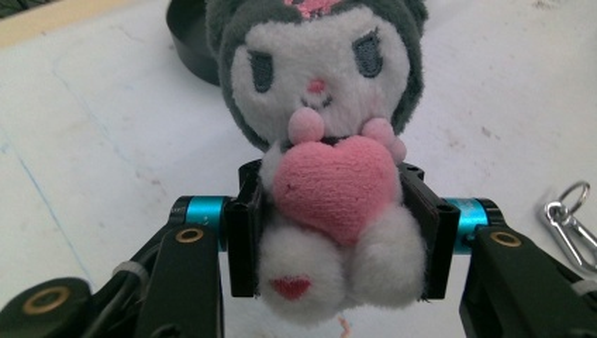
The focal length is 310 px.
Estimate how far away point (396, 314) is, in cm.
17.3
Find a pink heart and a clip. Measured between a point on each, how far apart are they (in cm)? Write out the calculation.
Pink heart: at (334, 180), depth ≈ 5.8 cm
Clip: at (565, 227), depth ≈ 20.2 cm
Gap across the image ≈ 17.5 cm
Depth gap = 20.2 - 5.8 = 14.4 cm
Straight-line distance = sqrt(gap across the image^2 + depth gap^2) = sqrt(17.5^2 + 14.4^2) = 22.7 cm
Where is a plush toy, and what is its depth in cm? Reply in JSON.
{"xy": [317, 58], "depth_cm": 6.4}
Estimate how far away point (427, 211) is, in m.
0.07
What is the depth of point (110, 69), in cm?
26.5
